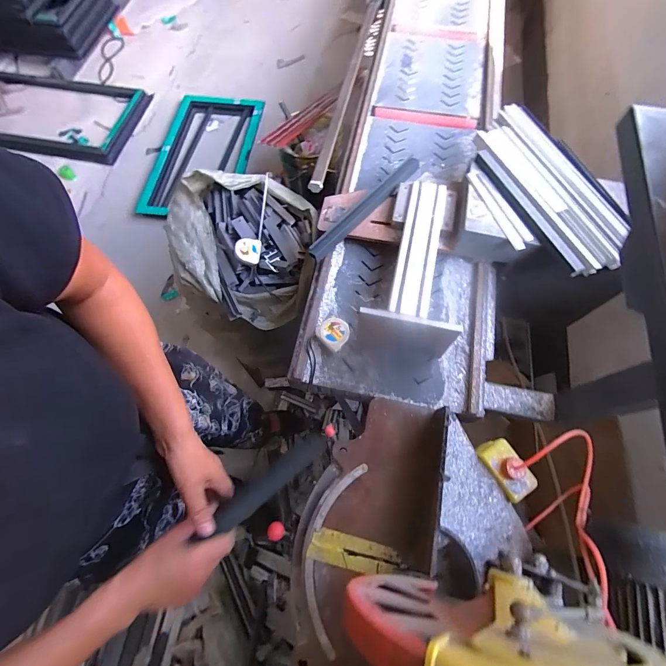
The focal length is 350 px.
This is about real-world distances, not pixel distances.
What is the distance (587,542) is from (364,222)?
72.2cm

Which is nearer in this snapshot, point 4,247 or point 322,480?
point 4,247

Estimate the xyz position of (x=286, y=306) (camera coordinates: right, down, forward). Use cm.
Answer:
(-13.3, -7.5, 99.9)

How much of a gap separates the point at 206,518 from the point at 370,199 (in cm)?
73.6

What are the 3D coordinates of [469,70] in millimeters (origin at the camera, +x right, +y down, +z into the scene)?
(444, -853, 1133)

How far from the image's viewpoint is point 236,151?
200.5 cm

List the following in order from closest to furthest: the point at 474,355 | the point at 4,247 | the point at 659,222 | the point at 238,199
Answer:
1. the point at 4,247
2. the point at 659,222
3. the point at 474,355
4. the point at 238,199

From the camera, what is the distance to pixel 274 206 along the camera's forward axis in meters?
1.012

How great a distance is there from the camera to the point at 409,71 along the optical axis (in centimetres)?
115.0

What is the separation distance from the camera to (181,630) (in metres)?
1.100

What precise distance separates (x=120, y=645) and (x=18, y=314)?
1.414 meters

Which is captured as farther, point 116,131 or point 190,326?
point 116,131

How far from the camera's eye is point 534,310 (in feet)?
3.266

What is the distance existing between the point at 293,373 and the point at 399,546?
1.234 ft

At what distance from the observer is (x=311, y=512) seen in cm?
64.7

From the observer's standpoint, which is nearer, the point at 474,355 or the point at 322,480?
the point at 322,480

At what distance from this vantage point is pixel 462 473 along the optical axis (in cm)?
66.2

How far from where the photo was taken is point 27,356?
0.719ft

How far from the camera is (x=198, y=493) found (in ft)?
1.373

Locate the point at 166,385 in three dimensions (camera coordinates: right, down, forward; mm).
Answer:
(-194, 61, 407)

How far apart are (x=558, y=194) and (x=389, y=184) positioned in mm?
379

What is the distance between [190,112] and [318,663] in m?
2.525

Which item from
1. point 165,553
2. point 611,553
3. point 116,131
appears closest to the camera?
point 165,553
